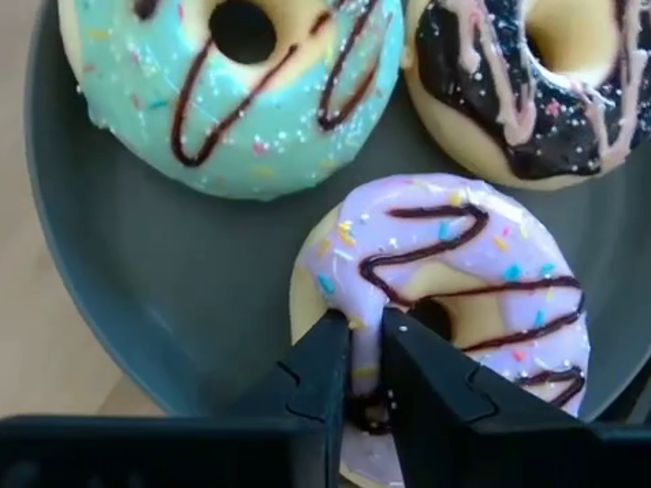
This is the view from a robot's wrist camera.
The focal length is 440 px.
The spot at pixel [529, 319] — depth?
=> The camera is separated from the spot at pixel [529, 319] by 11.5 centimeters.
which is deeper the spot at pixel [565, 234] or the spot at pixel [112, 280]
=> As for the spot at pixel [565, 234] and the spot at pixel [112, 280], the farther away is the spot at pixel [565, 234].
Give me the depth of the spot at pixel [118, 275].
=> The distance from the camera to the spot at pixel [118, 275] is 12.3 centimeters.
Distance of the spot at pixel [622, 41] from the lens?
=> The spot at pixel [622, 41] sits 13.7 centimeters from the camera.
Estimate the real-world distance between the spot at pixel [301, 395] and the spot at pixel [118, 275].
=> The Euclidean distance from the spot at pixel [301, 395] to the spot at pixel [118, 275] measures 8.3 centimeters.
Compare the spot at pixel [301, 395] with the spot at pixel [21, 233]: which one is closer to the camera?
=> When the spot at pixel [301, 395] and the spot at pixel [21, 233] are compared by distance to the camera, the closer is the spot at pixel [301, 395].
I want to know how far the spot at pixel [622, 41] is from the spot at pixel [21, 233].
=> The spot at pixel [622, 41] and the spot at pixel [21, 233] sit about 18.6 centimeters from each other.
